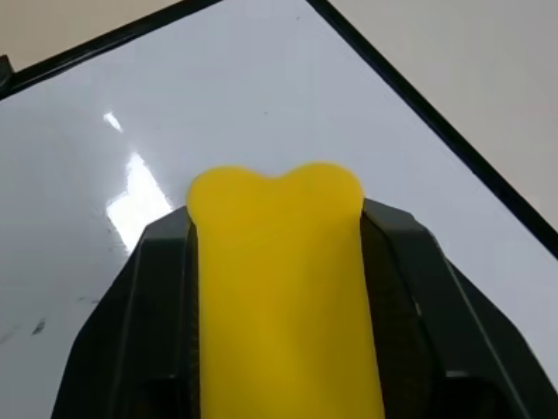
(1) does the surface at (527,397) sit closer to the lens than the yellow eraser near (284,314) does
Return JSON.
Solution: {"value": true}
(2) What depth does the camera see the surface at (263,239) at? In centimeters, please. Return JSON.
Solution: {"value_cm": 9.5}
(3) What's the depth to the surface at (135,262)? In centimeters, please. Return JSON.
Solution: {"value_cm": 8.0}
